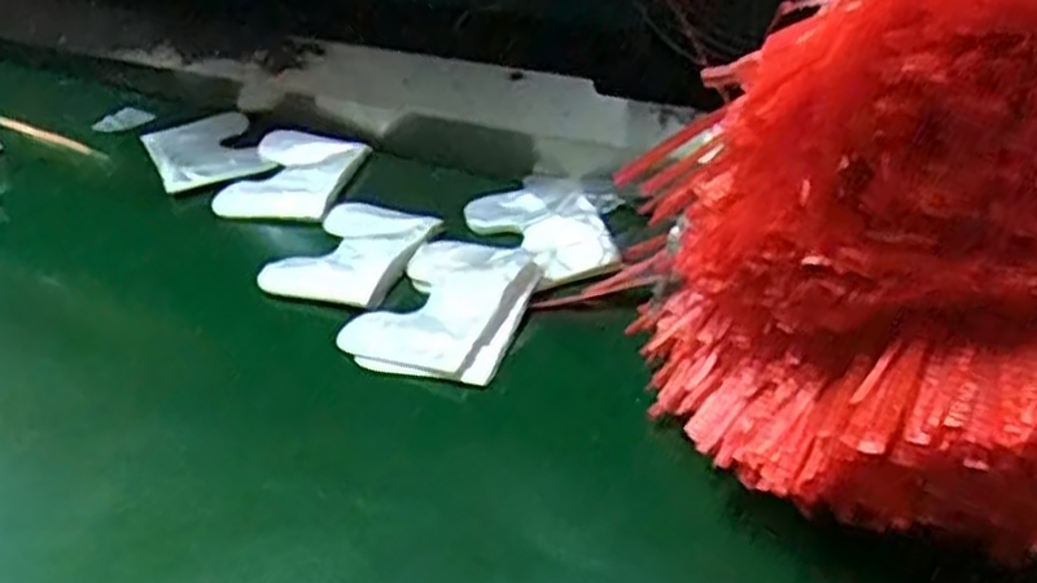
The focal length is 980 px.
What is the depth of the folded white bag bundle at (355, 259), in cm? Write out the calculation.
Opposite edges: (257, 284), (442, 222)
Actual size ≈ 14.9 cm
Apparent size = √((442 - 257)² + (284 - 222)²) = 195 px
Distance = focal length × actual size / apparent size = 980 × 14.9 / 195 = 74.9 cm
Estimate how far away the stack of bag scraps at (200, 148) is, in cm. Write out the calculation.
Opposite edges: (145, 149), (249, 121)
Actual size ≈ 9.5 cm
Apparent size = √((249 - 145)² + (149 - 121)²) = 108 px
Distance = focal length × actual size / apparent size = 980 × 9.5 / 108 = 86.2 cm
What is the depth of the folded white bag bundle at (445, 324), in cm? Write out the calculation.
Opposite edges: (355, 363), (542, 272)
Actual size ≈ 14.6 cm
Apparent size = √((542 - 355)² + (363 - 272)²) = 208 px
Distance = focal length × actual size / apparent size = 980 × 14.6 / 208 = 68.8 cm
